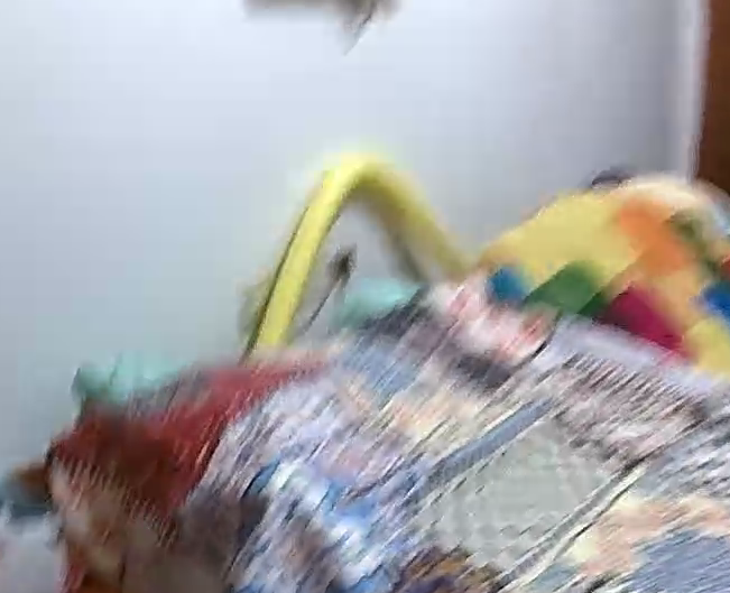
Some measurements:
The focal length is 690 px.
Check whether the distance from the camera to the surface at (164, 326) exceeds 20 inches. yes
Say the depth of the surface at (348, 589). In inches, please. 17.9 inches
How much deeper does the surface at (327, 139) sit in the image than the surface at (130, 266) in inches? 9.8 inches
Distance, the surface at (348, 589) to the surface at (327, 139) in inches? 47.1 inches
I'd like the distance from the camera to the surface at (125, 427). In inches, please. 24.5 inches
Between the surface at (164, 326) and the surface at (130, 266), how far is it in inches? 6.0 inches
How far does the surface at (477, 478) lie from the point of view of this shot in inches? 22.9 inches
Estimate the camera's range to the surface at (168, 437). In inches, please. 23.3 inches
